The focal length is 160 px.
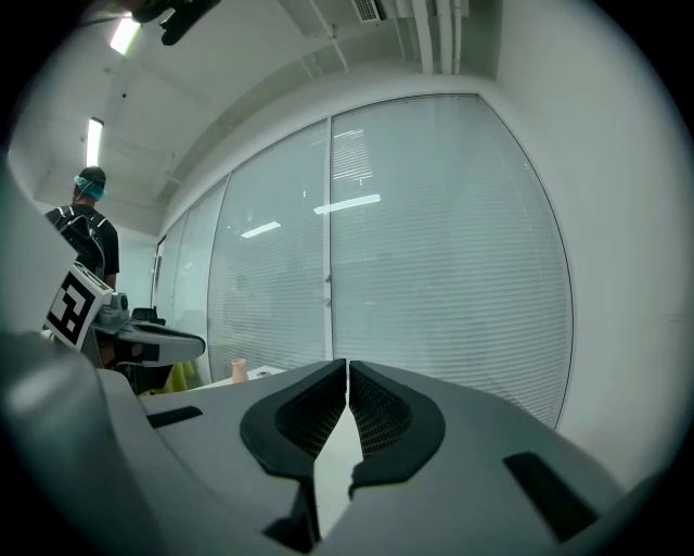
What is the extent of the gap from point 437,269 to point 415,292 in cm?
11.7

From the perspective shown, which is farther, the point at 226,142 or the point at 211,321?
the point at 226,142

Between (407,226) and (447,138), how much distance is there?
56.0 centimetres

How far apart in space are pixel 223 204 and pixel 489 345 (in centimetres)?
187.6

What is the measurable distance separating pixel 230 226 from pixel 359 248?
99.2cm

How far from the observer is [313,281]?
71.2cm

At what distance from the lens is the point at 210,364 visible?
0.908m

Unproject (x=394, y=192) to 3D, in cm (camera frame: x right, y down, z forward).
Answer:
(20.0, -36.1, 65.4)

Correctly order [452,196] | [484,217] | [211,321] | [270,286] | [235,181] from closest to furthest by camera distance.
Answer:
[484,217], [452,196], [270,286], [211,321], [235,181]

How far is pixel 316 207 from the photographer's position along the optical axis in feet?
2.531

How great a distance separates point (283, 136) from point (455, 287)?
59.50 inches

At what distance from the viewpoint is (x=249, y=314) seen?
81.4 centimetres

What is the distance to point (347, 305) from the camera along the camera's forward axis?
0.648 meters

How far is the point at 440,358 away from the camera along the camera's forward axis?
1.652 ft

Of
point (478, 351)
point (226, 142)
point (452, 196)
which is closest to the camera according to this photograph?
point (478, 351)

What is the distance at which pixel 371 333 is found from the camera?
0.602 metres

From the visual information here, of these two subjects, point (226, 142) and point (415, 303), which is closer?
point (415, 303)

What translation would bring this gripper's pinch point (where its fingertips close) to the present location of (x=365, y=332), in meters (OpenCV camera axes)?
(0.076, 0.167, 0.502)

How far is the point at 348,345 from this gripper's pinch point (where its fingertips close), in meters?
0.564

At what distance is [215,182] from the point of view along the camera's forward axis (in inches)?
50.34

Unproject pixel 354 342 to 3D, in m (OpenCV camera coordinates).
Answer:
(0.023, 0.264, 0.618)

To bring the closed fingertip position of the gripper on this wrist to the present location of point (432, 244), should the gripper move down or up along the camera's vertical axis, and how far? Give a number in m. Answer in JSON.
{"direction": "up", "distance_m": 0.170}

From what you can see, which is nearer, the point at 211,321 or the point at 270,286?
the point at 270,286

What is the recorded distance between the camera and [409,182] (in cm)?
63.8

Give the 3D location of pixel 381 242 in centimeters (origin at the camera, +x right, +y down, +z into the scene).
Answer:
(13.2, -13.3, 64.2)

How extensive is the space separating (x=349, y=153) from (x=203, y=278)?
4.514ft

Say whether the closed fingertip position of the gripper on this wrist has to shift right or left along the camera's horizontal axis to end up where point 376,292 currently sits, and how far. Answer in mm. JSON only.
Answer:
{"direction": "right", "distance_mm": 117}
